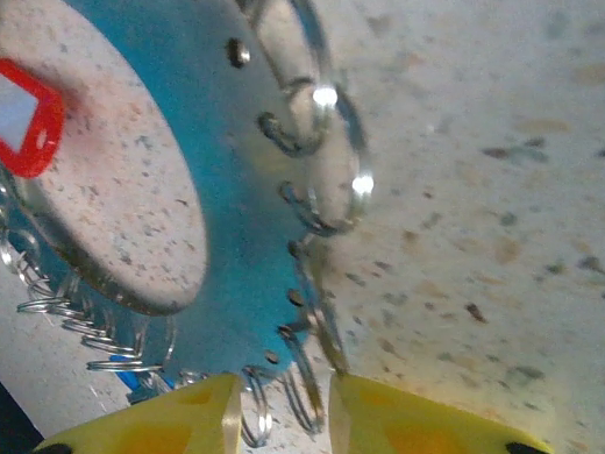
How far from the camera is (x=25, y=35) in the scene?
0.346ft

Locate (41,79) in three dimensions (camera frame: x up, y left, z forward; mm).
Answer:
(37, 66, 111)

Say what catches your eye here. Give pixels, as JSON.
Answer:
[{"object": "keyring", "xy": [241, 177]}]

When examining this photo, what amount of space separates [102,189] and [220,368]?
0.059 meters

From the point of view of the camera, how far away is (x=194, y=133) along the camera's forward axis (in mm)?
86

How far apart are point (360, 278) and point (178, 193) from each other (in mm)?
45

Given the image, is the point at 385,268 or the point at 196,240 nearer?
the point at 385,268

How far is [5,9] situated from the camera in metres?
0.105

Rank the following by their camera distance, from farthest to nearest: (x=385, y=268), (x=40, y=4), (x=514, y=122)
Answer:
1. (x=40, y=4)
2. (x=385, y=268)
3. (x=514, y=122)

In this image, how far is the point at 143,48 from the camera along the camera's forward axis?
0.083 m

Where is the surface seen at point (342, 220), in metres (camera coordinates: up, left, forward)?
(0.001, -0.007, 0.076)

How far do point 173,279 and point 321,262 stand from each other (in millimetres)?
54

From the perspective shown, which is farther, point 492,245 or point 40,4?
point 40,4

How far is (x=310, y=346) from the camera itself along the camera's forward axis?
9.8 centimetres

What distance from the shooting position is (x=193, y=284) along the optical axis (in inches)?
4.54

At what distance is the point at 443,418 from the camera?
0.072 m

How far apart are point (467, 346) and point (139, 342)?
109 mm

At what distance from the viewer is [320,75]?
0.213 feet
